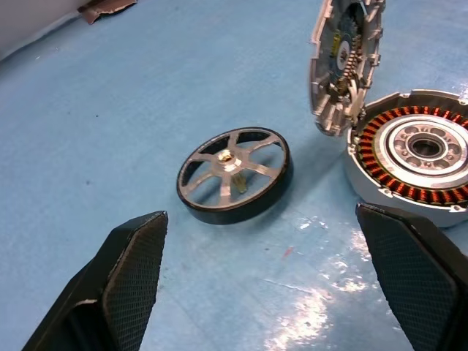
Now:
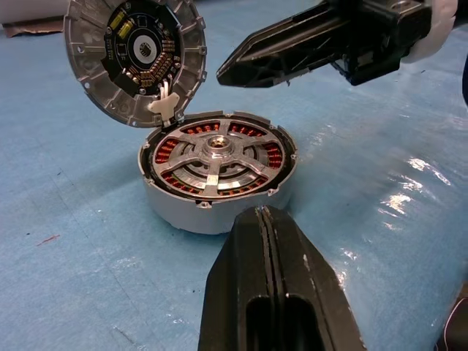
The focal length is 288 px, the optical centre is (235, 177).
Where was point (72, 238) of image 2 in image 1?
[307, 247]
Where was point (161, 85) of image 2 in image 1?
[350, 85]
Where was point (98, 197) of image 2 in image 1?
[302, 203]
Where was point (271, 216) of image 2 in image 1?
on the gripper
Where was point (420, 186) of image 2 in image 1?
out of view
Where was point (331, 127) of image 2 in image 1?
out of view
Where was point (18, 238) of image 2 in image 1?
[260, 254]
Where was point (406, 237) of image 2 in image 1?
out of view
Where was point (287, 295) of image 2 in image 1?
on the gripper
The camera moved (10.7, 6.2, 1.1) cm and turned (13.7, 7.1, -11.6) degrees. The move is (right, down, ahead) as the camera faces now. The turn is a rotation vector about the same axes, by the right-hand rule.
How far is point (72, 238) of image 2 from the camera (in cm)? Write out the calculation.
In image 1: (307, 247)
Lens distortion: small
Corrected for the turn = (307, 247) rotated by (-13.7, -7.1, 11.6) degrees = (251, 334)
Shift in x = 251 − 72 = 179 px
Pixels from centre = 251 − 235 = 16 px
Depth = (focal length × move right − pixels from centre × move ahead) / shift = (288 × 10.7 − 16 × 1.1) / 179 = (3081.6 − 17.6) / 179 = 3064 / 179 = 17.1 cm
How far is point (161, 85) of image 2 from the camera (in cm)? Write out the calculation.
In image 1: (350, 85)
Lens distortion: small
Corrected for the turn = (350, 85) rotated by (-13.7, -7.1, 11.6) degrees = (315, 178)
Shift in x = 315 − 161 = 154 px
Pixels from centre = 315 − 235 = 80 px
Depth = (focal length × move right − pixels from centre × move ahead) / shift = (288 × 10.7 − 80 × 1.1) / 154 = (3081.6 − 88) / 154 = 2993.6 / 154 = 19.4 cm
